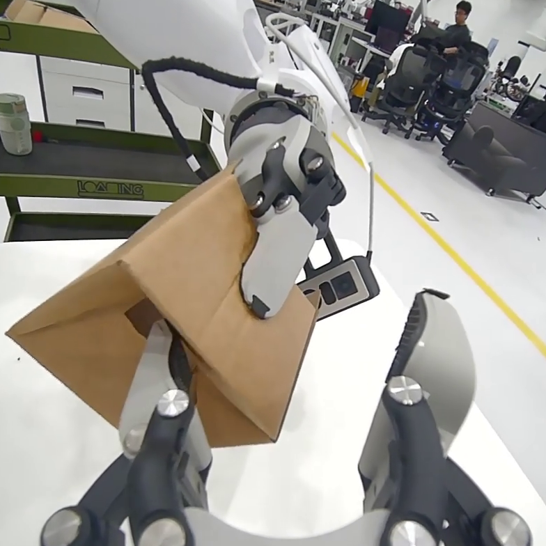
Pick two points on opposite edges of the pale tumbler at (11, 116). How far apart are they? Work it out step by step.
Real span ≈ 13.9 cm
Endpoints: (6, 93), (20, 156)
Span in pixels = sqrt((20 - 6)^2 + (156 - 93)^2) = 65 px
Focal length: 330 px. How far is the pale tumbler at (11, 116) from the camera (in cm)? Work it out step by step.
Depth = focal length * real span / span in pixels = 330 * 13.9 / 65 = 70.6 cm
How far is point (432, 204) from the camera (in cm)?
268.2
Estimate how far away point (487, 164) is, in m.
3.17
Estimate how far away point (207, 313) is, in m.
0.12
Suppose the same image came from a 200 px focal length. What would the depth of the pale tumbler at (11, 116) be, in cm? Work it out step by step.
Depth = focal length * real span / span in pixels = 200 * 13.9 / 65 = 42.8 cm
